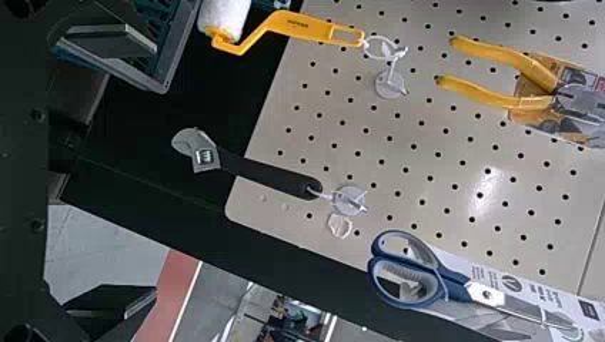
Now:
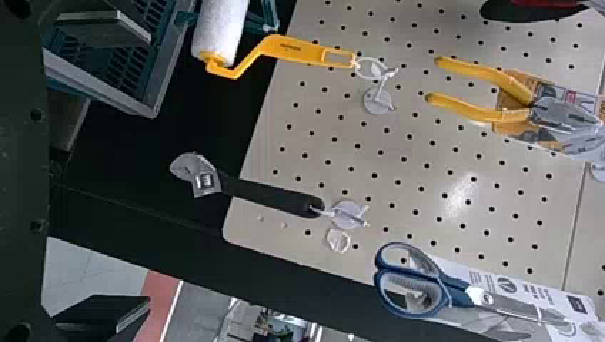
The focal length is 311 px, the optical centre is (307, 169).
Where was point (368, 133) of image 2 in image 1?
[378, 117]
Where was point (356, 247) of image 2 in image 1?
[357, 233]
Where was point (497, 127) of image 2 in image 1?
[513, 115]
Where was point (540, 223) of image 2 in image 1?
[558, 222]
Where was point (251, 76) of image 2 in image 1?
[264, 55]
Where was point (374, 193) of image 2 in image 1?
[380, 179]
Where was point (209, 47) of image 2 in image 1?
[214, 21]
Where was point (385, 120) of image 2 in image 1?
[397, 105]
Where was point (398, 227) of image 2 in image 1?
[403, 216]
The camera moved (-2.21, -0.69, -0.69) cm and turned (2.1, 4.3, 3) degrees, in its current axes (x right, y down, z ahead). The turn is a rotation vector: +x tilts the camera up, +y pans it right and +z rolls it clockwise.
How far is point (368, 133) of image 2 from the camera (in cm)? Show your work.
Same point in image 1: (378, 117)
Lens distortion: small
Corrected for the turn = (378, 117) rotated by (-2.1, -4.3, -3) degrees = (351, 126)
Shift in x = 351 − 368 = -17 px
Pixels from centre = 351 − 307 = 44 px
Depth = (focal length × move right − pixels from centre × move ahead) / shift = (311 × (-2.21) − 44 × (-0.69)) / (-17) = (-687.31 − (-30.36)) / (-17) = -656.95 / (-17) = 38.6 cm
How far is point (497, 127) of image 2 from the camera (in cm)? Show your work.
Same point in image 1: (513, 115)
Lens distortion: small
Corrected for the turn = (513, 115) rotated by (-2.1, -4.3, -3) degrees = (477, 119)
Shift in x = 477 − 497 = -20 px
Pixels from centre = 477 − 307 = 170 px
Depth = (focal length × move right − pixels from centre × move ahead) / shift = (311 × (-2.21) − 170 × (-0.69)) / (-20) = (-687.31 − (-117.3)) / (-20) = -570.01 / (-20) = 28.5 cm
